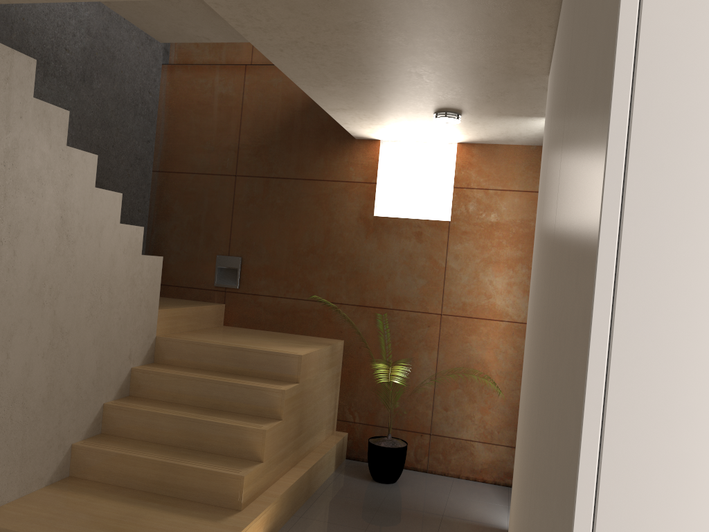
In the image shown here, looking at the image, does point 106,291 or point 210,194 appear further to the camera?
point 210,194

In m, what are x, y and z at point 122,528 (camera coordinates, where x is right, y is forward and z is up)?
(-1.08, 2.86, -1.22)

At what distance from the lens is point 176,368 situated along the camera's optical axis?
4035 mm

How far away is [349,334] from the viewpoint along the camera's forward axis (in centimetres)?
485

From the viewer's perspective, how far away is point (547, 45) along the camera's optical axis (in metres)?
2.61

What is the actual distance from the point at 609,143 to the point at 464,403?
4165mm

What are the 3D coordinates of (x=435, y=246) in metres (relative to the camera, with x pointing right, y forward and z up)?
(0.62, 4.70, 0.15)

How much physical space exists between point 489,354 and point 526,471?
114 inches

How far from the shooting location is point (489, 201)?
4.61 metres

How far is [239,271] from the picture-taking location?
5088mm

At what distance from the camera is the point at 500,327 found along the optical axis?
4.57 m

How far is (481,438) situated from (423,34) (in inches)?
121

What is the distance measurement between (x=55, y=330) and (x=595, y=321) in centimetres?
317

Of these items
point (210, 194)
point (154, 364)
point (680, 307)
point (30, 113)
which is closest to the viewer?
point (680, 307)

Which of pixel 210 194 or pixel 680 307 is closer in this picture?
pixel 680 307

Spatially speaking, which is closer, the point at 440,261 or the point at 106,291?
the point at 106,291

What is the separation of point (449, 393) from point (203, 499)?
2091 mm

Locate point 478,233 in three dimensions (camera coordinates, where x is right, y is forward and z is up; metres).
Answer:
(0.94, 4.62, 0.24)

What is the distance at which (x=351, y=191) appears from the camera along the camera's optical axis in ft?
16.0

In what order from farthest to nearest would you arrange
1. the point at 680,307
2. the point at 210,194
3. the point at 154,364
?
the point at 210,194
the point at 154,364
the point at 680,307

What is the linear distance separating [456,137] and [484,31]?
1990 mm

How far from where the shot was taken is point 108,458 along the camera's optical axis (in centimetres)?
337

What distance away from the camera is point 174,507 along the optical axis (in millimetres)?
3140
